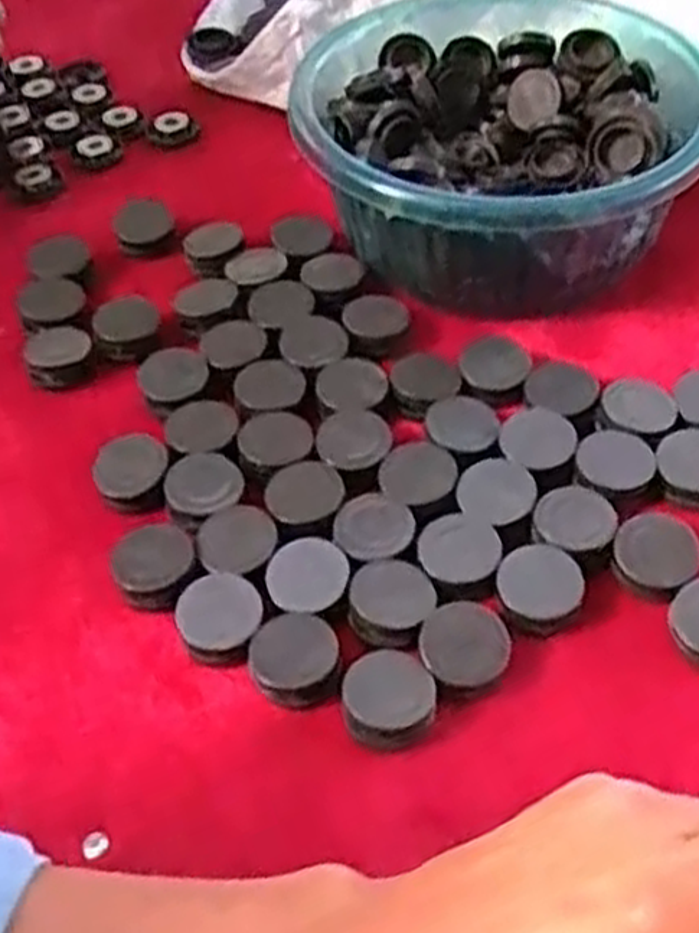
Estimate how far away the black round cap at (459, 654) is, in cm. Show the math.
Edge pixels: (462, 600), (462, 697)
True size ≈ 3.5 cm
Size in pixels = 697 - 600 = 97 px
Focal length ≈ 1090 px
Depth = focal length · true size / size in pixels = 1090 · 3.5 / 97 = 39.3 cm
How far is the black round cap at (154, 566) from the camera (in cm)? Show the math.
Edge pixels: (155, 522), (155, 611)
True size ≈ 3.5 cm
Size in pixels = 611 - 522 = 89 px
Depth = focal length · true size / size in pixels = 1090 · 3.5 / 89 = 42.9 cm
